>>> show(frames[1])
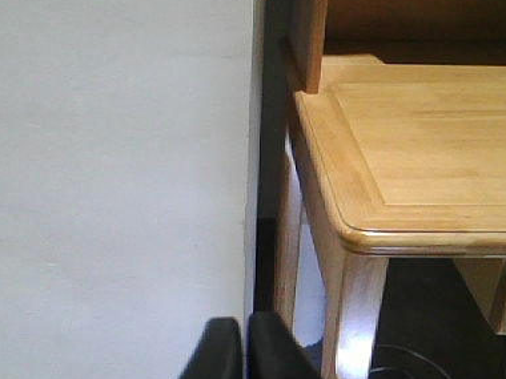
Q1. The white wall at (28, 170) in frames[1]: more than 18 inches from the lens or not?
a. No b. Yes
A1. b. Yes

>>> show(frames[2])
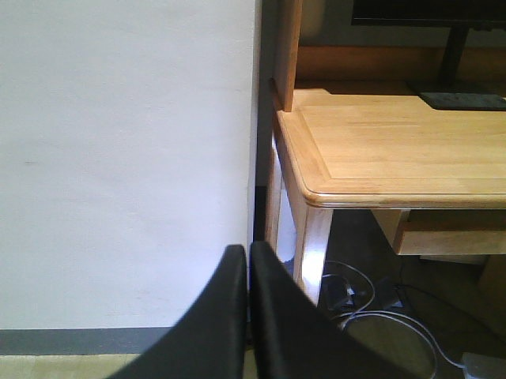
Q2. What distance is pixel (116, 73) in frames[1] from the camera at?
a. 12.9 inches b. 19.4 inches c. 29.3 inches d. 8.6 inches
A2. c. 29.3 inches

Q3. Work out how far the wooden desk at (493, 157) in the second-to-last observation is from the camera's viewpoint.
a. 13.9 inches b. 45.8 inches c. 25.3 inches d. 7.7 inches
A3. c. 25.3 inches

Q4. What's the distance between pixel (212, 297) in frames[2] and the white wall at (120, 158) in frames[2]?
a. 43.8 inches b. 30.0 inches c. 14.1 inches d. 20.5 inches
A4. b. 30.0 inches

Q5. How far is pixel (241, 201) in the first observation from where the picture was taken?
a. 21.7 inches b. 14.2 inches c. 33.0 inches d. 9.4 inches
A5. c. 33.0 inches

